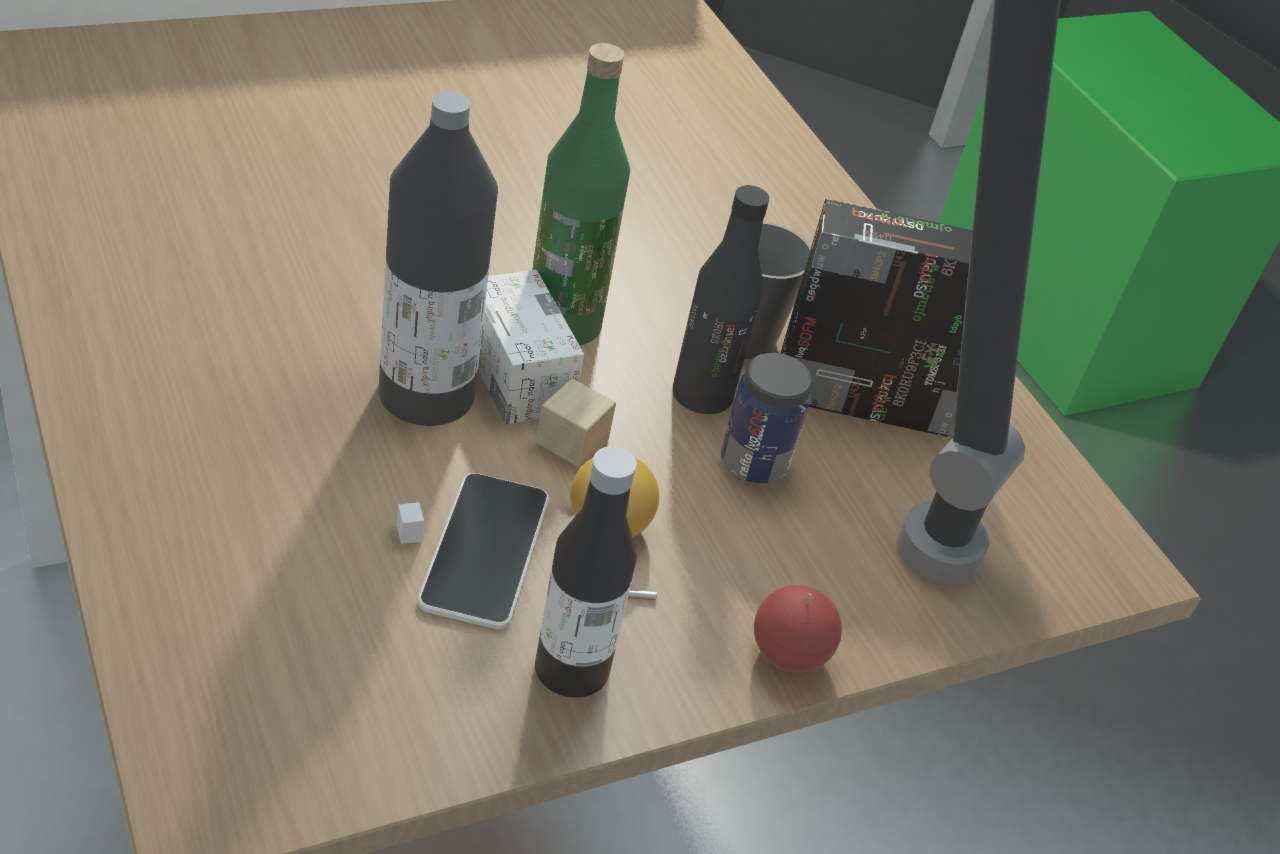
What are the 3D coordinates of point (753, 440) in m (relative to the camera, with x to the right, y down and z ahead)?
(0.100, 0.012, 1.359)

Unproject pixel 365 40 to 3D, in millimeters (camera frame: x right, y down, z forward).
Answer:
(-327, -461, 1839)

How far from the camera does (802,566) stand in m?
1.335

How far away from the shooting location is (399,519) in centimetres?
127.8

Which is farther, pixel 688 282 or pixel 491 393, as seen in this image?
pixel 688 282

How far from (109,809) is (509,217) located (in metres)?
1.022

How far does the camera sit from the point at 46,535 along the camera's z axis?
2.290 meters

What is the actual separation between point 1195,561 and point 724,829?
107.5cm

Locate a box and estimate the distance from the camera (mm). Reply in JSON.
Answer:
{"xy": [525, 346], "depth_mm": 1373}

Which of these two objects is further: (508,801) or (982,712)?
(982,712)

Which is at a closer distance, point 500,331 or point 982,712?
point 500,331

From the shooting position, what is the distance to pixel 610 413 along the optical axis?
4.523ft

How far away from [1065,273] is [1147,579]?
1591mm

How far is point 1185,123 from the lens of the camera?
273.1 centimetres

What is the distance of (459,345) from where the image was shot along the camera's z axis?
4.369 feet

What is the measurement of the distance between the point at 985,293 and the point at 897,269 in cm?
19.7

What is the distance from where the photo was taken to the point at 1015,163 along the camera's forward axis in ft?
3.630

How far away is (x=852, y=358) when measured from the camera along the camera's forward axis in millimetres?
1438
